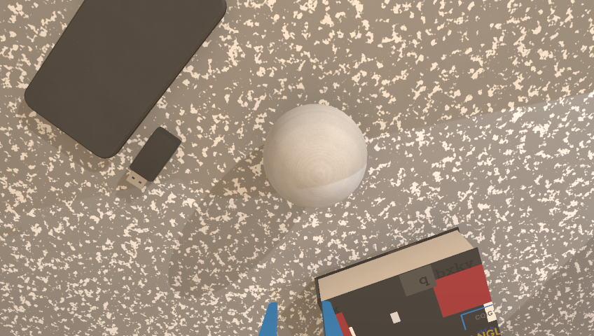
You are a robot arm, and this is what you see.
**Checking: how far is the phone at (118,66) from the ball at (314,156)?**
6 in.

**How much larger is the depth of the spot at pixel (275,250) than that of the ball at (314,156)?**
4 in.

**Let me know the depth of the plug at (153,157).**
10 in.

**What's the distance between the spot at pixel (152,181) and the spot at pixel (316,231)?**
5 in.

